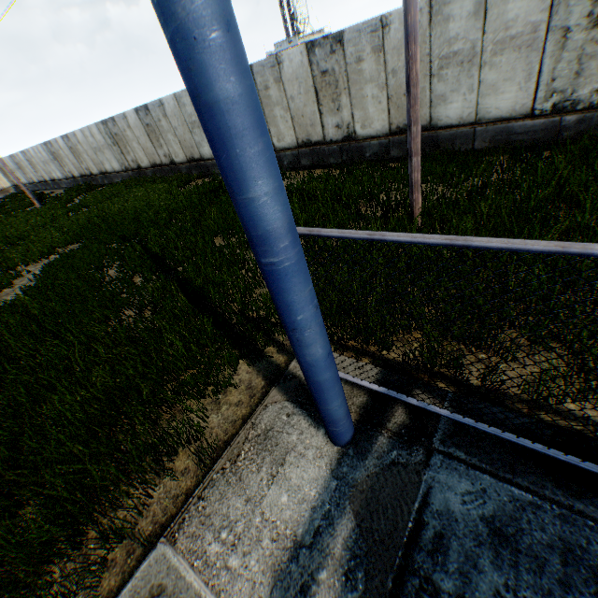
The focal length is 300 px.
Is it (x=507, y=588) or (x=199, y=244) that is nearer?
(x=507, y=588)

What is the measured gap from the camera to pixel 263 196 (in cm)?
154

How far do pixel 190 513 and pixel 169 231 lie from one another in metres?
8.78

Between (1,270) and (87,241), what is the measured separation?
3.92m

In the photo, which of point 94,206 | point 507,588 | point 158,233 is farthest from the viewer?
point 94,206

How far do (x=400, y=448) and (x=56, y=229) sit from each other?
17485mm

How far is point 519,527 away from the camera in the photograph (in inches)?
93.0

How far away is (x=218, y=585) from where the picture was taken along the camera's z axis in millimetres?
2572

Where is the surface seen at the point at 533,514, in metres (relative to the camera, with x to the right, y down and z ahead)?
(1.89, 1.73, 2.40)

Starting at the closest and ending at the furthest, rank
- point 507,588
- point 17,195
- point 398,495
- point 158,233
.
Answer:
point 507,588 < point 398,495 < point 158,233 < point 17,195

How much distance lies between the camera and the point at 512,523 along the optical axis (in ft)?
7.84

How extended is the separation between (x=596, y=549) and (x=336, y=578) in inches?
75.5

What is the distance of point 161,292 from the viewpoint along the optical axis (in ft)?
22.5

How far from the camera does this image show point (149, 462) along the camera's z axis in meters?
3.68

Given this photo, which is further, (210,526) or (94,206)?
(94,206)

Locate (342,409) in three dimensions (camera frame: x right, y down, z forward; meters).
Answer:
(0.41, 1.04, 2.81)

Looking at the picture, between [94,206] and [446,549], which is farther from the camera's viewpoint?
[94,206]

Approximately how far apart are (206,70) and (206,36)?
0.34 ft

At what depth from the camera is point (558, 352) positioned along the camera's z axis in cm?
356

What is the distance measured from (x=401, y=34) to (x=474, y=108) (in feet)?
9.06

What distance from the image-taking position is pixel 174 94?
1349 centimetres

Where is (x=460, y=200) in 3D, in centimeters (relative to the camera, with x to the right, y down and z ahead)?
(353, -216, 655)

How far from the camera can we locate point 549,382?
302 cm
